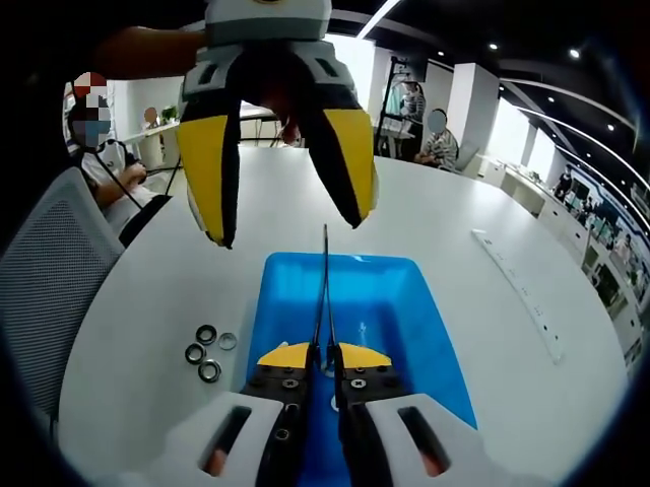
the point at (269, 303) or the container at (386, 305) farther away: the container at (386, 305)
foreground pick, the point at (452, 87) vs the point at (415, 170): the point at (415, 170)
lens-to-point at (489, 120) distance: 266 centimetres
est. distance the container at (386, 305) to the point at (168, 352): 20 centimetres
